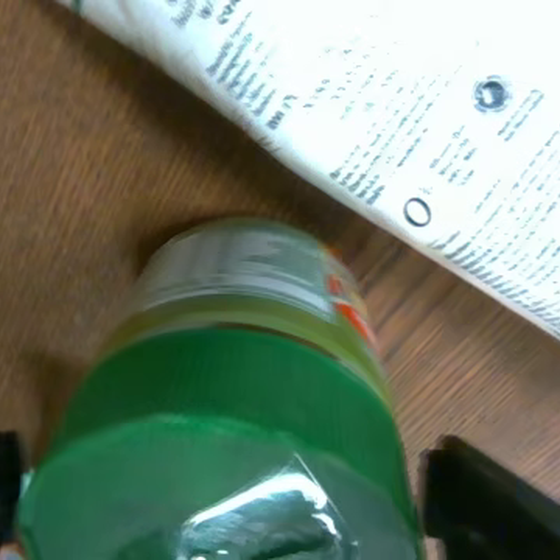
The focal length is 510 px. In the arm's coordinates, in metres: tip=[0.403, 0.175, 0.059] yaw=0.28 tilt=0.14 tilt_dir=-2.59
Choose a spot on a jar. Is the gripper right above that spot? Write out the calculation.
Jar: pixel (234, 420)
Where the gripper would land: (243, 297)
Offset right in the picture: about 0.005 m
Offset up in the picture: about 0.028 m (as if seen from straight overhead; perspective puts the point's pixel below the landing spot)
Picture right, in the arm's axes = (cos(yaw), sin(yaw)) = (cos(0.28), sin(0.28)) = (0.961, 0.276)
Picture up, in the arm's axes = (-sin(yaw), cos(yaw)) = (-0.276, 0.961)
Move = offset right * picture right + offset up * picture up = 0.005 * (0.961, 0.276) + 0.028 * (-0.276, 0.961) = (-0.003, 0.028) m
Goal = tip + move = (0.403, 0.175) + (-0.003, 0.028) = (0.400, 0.203) m
Length of the move = sqrt((-0.003)^2 + 0.028^2) = 0.028 m
Lined up (within 0.02 m)? 0.028 >= 0.02, so no
